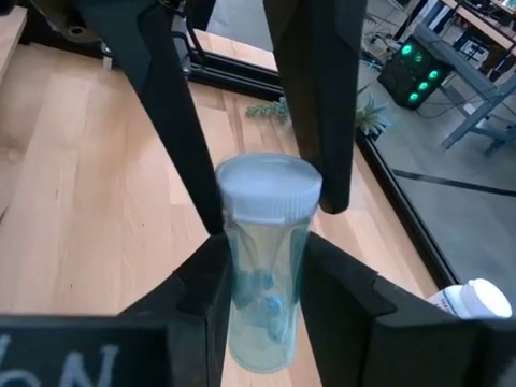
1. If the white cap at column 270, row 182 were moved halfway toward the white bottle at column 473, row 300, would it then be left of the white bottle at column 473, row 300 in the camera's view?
Yes
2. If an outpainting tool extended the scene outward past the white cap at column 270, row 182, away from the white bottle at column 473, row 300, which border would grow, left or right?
Left
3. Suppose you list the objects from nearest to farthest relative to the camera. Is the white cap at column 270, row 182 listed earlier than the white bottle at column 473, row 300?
Yes
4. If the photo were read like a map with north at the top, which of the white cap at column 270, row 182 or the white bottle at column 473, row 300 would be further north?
The white cap
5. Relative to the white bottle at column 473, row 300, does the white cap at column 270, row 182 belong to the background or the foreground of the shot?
The foreground
